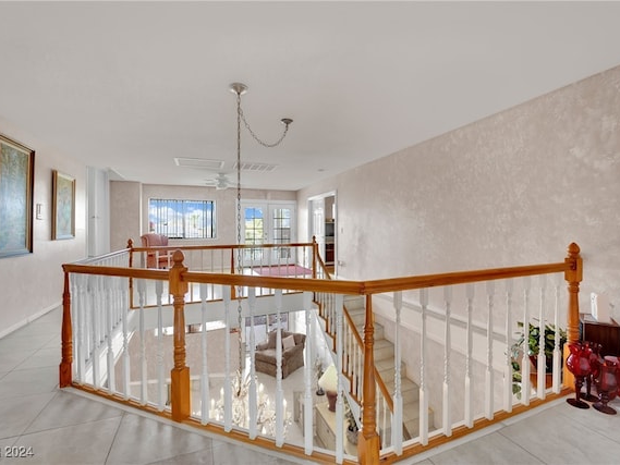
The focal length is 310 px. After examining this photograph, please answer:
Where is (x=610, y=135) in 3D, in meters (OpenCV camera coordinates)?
(2.26, -0.73, 2.24)

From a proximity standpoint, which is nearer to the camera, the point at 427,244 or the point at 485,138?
the point at 485,138

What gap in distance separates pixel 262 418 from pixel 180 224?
589 centimetres

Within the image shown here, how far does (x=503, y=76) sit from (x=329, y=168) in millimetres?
3733

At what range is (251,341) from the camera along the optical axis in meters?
1.67

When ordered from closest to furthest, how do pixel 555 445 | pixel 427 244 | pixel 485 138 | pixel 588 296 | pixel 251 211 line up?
pixel 555 445 → pixel 588 296 → pixel 485 138 → pixel 427 244 → pixel 251 211

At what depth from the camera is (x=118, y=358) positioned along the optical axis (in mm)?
4247

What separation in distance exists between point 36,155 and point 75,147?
57cm

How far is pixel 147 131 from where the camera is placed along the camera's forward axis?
12.5 ft

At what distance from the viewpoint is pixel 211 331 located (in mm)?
6408

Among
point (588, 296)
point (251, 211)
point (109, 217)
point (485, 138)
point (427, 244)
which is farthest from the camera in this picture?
point (251, 211)

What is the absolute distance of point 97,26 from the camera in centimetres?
186

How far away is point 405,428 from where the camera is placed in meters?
3.84

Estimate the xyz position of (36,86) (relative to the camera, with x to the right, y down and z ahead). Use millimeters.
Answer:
(-2292, -1227, 2673)

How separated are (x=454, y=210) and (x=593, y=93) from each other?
161 cm

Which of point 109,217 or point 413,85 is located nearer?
point 413,85

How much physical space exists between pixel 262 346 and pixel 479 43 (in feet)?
22.2

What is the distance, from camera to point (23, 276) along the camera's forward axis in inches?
148

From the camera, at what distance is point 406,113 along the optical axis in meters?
3.19

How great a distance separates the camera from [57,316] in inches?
167

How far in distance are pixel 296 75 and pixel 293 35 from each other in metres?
0.49

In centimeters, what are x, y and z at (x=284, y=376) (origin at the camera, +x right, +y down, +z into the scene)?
(-51, 301, 648)
